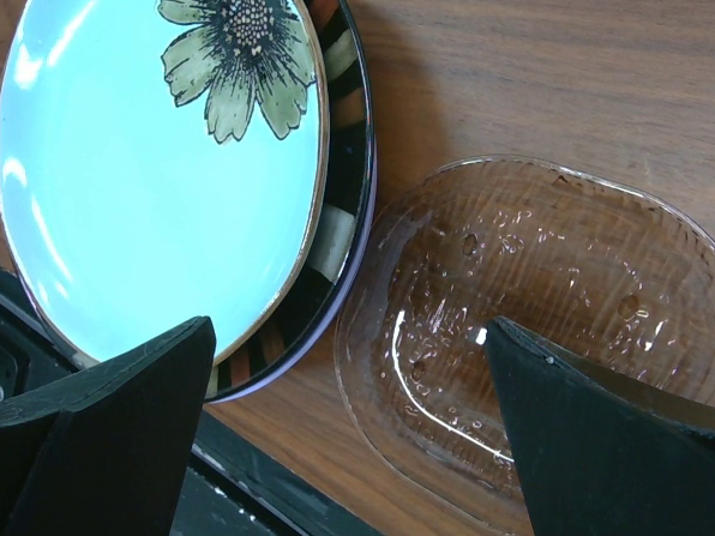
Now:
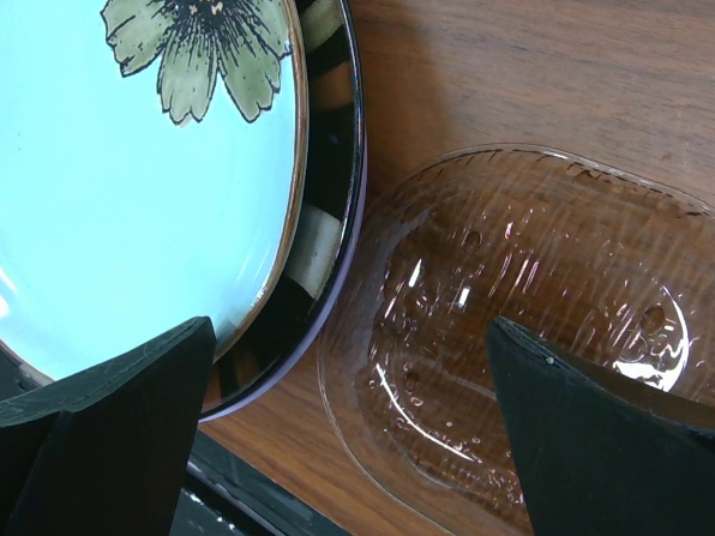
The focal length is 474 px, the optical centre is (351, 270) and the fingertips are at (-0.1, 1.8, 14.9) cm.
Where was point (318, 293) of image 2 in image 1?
[335, 278]
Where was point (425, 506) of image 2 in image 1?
[433, 487]
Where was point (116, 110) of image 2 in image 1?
[169, 134]
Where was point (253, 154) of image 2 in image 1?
[282, 166]
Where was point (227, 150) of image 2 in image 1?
[261, 163]
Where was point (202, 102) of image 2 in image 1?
[241, 125]
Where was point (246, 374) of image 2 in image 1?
[272, 355]
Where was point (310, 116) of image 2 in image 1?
[330, 131]
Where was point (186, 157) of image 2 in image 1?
[226, 170]
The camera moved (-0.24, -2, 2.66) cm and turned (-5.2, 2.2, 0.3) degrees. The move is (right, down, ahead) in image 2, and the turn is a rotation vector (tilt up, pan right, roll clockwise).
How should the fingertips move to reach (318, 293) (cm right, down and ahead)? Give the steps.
Same point in image 1: (335, 278)
Lens distortion: small
Corrected for the turn = (335, 278) rotated by (5.2, -2.2, -0.3) degrees = (317, 235)
Shift in y = 235 - 293 = -58 px
Pixels from centre = 235 - 270 = -35 px
Depth = (focal length * move down - pixels from centre * move ahead) / shift = (474 * (-2) - (-35) * 2.66) / (-58) = (-948 - (-93.1)) / (-58) = -854.9 / (-58) = 14.7 cm
Right of the camera = (x - centre x) * depth / focal length = (318 - 351) * 14.7 / 474 = -1.0 cm
Down from the camera = (y - centre y) * depth / focal length = (293 - 270) * 14.7 / 474 = 0.7 cm
From the fingertips = (right, down, depth) - fingertips = (-1.0, 0.7, 14.7) - (-0.1, 1.8, 14.9) = (-0.9, -1.1, -0.2) cm
Would the fingertips close on that exact spot? maybe
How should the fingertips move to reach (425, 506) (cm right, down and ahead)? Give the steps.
Same point in image 1: (433, 487)
Lens distortion: small
Corrected for the turn = (433, 487) rotated by (5.2, -2.2, -0.3) degrees = (413, 435)
Shift in y = 435 - 506 = -71 px
Pixels from centre = 435 - 270 = 165 px
Depth = (focal length * move down - pixels from centre * move ahead) / shift = (474 * (-2) - 165 * 2.66) / (-71) = (-948 - 438.9) / (-71) = -1386.9 / (-71) = 19.5 cm
Right of the camera = (x - centre x) * depth / focal length = (425 - 351) * 19.5 / 474 = 3.0 cm
Down from the camera = (y - centre y) * depth / focal length = (506 - 270) * 19.5 / 474 = 9.7 cm
From the fingertips = (right, down, depth) - fingertips = (3.0, 9.7, 19.5) - (-0.1, 1.8, 14.9) = (3.1, 7.9, 4.6) cm
Would the fingertips close on that exact spot? no
